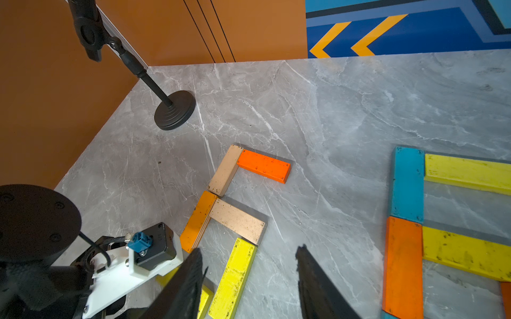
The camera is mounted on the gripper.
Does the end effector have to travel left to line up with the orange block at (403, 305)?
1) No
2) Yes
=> 1
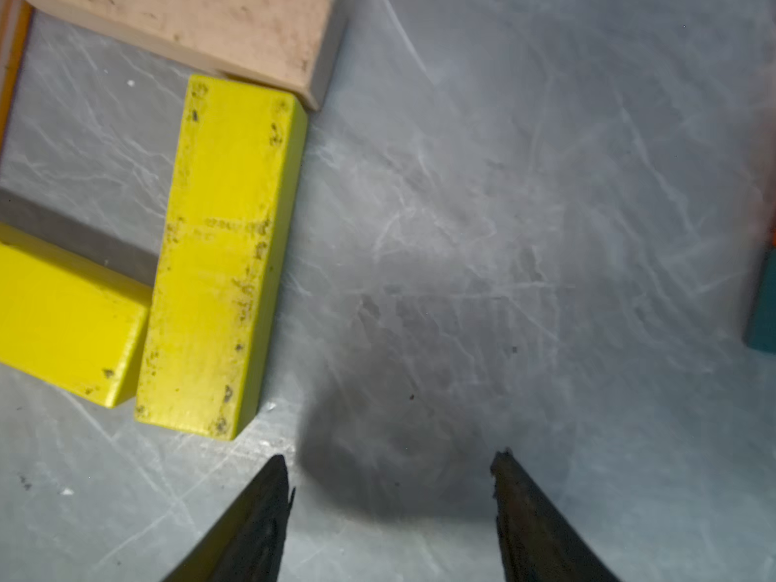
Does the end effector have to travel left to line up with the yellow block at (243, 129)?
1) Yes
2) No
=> 1
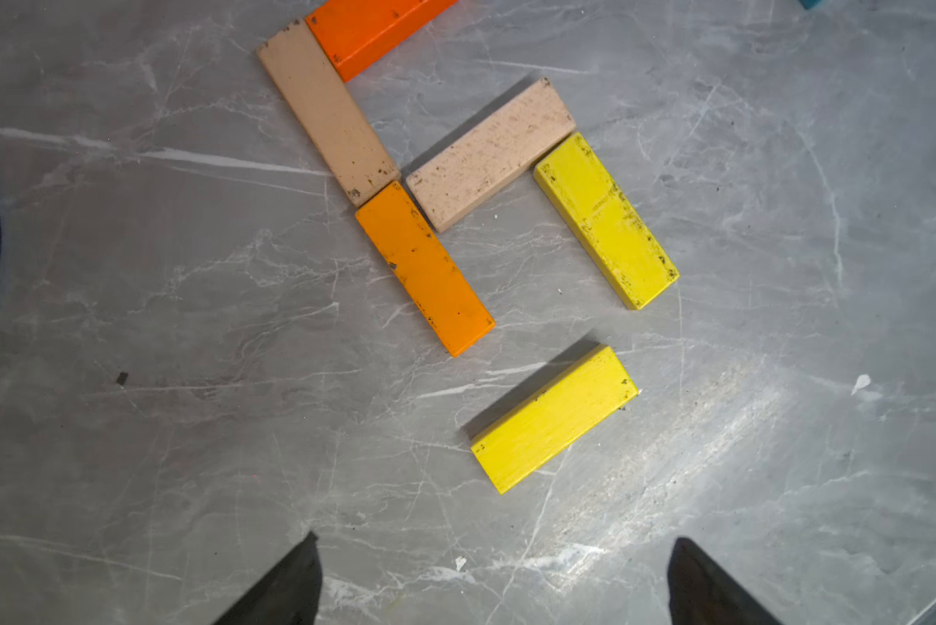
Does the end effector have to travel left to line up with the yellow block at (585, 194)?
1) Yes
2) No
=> 2
